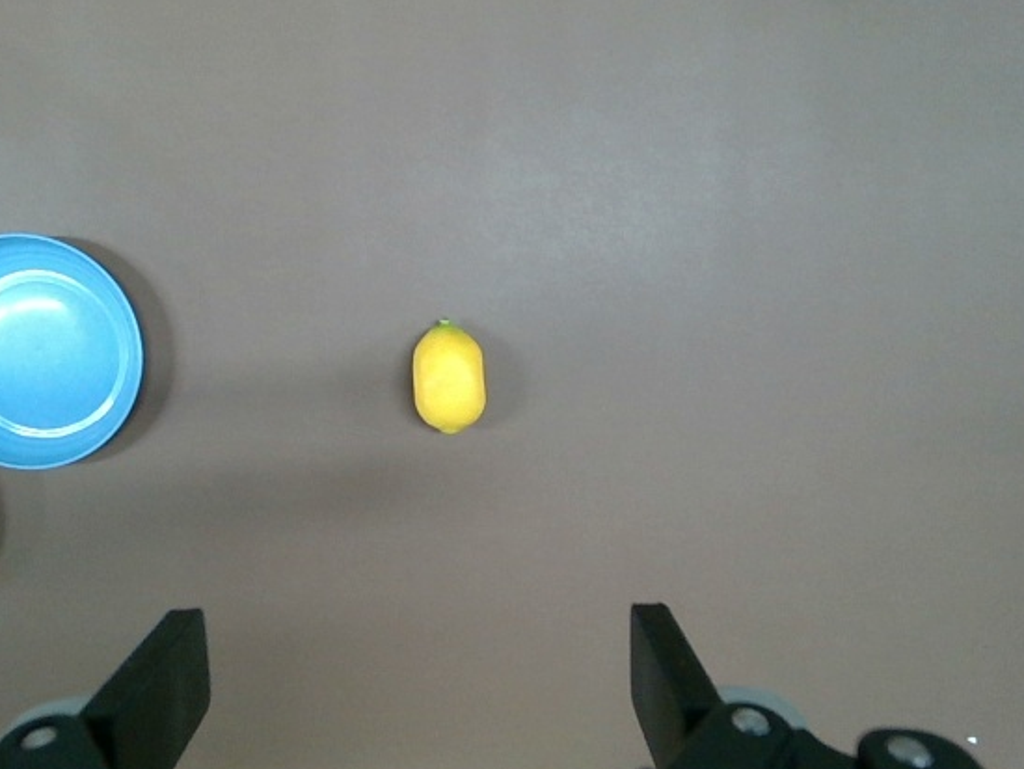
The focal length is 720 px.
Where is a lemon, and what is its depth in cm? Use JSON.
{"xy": [447, 378], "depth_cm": 55.6}
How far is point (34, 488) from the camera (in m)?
0.631
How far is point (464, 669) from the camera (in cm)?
64.6
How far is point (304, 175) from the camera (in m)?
0.603
